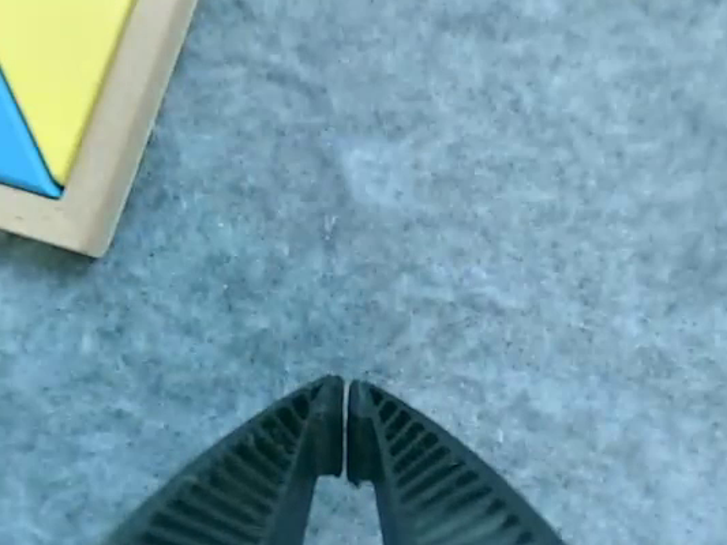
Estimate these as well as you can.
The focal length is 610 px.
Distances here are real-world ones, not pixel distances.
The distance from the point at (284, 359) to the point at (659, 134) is 10.0 centimetres.
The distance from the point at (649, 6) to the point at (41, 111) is 14.1 centimetres.
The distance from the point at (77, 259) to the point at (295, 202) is 5.1 centimetres.
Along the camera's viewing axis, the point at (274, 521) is 8.6 centimetres out.
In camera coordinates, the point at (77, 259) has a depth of 14.2 centimetres.
